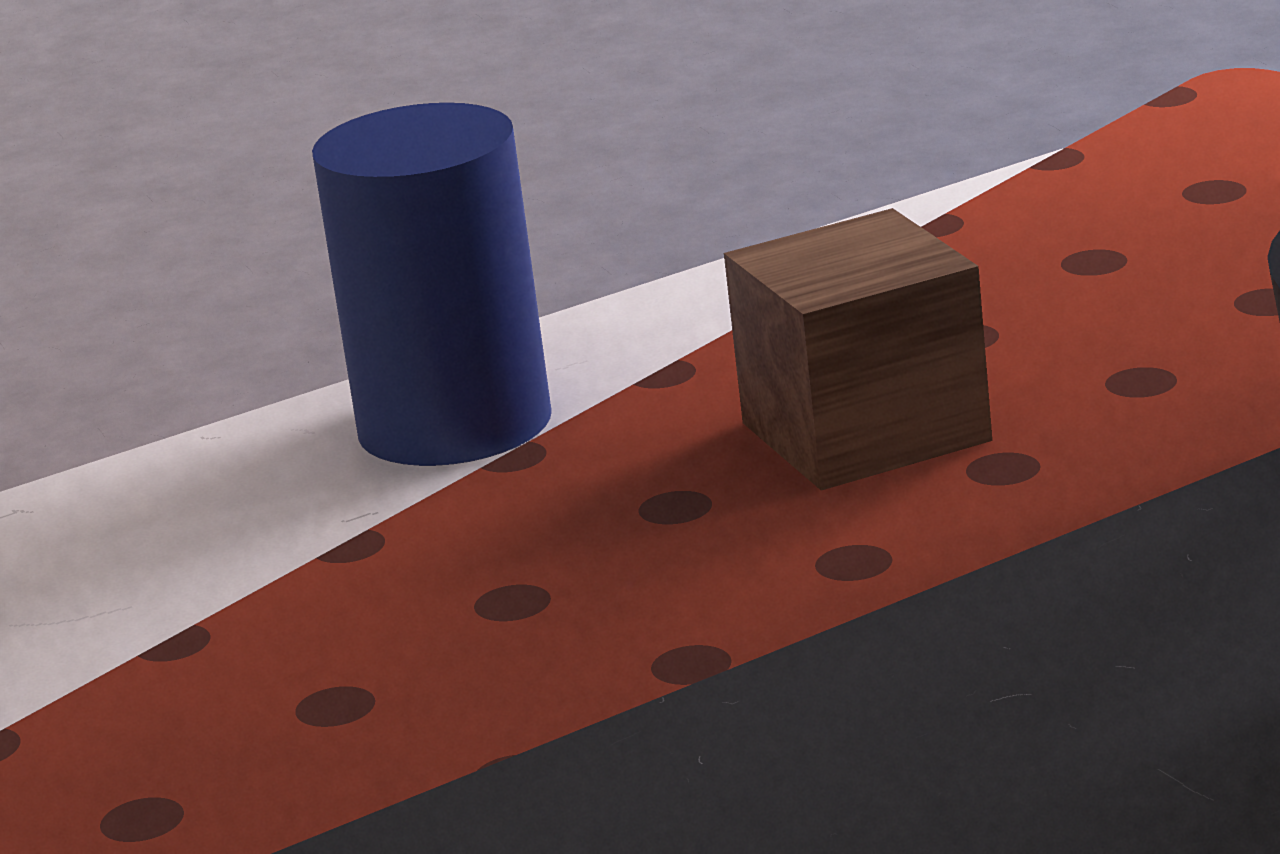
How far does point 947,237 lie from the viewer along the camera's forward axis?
92.5 centimetres

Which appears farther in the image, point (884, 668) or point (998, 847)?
point (884, 668)

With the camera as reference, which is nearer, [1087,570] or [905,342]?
[1087,570]

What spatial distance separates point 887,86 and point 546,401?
112.38 inches

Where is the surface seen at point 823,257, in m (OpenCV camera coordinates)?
(0.041, -0.038, 0.812)

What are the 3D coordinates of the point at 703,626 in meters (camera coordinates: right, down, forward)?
(0.013, 0.041, 0.752)

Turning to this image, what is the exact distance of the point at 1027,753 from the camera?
0.675 metres

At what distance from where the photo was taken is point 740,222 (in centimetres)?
338.9

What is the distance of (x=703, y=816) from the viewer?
668 mm

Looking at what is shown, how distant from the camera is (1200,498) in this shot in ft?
2.493

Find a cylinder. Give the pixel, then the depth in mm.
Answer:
[433, 282], 820 mm

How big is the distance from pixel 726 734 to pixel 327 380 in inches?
98.10

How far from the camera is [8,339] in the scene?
3.333 m

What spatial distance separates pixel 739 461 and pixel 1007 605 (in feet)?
0.360

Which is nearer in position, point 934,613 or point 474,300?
point 934,613

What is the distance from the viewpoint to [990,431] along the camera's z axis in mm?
814

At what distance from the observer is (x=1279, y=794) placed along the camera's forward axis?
652mm

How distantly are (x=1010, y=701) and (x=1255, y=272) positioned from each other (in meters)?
0.225
